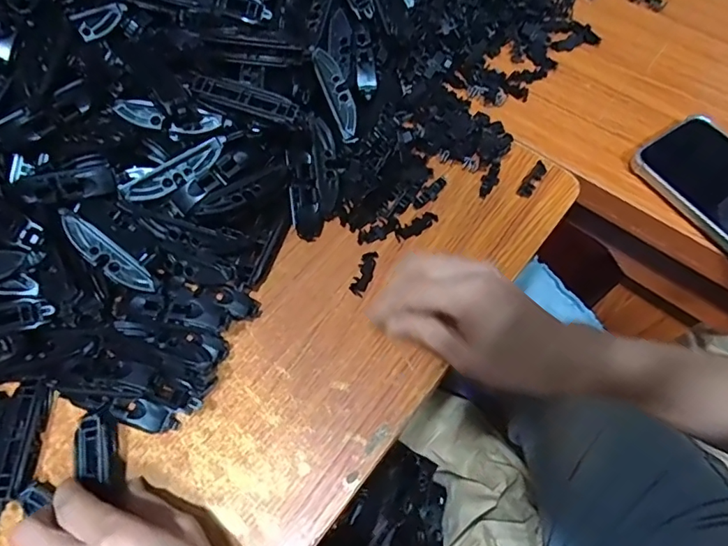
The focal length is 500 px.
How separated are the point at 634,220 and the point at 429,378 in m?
0.221

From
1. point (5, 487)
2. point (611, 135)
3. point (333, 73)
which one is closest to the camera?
point (5, 487)

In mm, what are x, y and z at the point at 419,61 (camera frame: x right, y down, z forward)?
(49, -185, 435)

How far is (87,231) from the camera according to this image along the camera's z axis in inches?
12.95

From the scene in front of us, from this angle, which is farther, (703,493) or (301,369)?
(703,493)

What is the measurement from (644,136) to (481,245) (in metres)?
0.186

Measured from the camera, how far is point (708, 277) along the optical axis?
400 millimetres

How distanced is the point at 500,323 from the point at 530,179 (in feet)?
0.563

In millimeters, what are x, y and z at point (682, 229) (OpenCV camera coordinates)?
(246, -34, 385)

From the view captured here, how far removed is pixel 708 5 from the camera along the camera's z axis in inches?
19.74

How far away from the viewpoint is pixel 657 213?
0.391 meters

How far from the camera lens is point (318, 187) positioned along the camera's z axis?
0.379 metres

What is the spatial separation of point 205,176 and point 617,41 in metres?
0.405

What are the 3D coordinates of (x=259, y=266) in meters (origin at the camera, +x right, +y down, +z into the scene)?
(-0.076, -0.005, 0.364)

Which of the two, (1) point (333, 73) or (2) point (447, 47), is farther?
(2) point (447, 47)

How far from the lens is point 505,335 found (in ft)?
0.901

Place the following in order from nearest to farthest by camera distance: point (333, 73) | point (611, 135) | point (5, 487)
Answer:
point (5, 487), point (333, 73), point (611, 135)

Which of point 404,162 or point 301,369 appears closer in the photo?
point 301,369

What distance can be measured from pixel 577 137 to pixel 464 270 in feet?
0.744

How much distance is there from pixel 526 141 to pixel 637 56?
0.521 feet

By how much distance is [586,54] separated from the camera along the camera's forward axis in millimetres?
467

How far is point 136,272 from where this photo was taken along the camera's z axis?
1.105 ft

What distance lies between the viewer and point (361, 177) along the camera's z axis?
1.275 feet
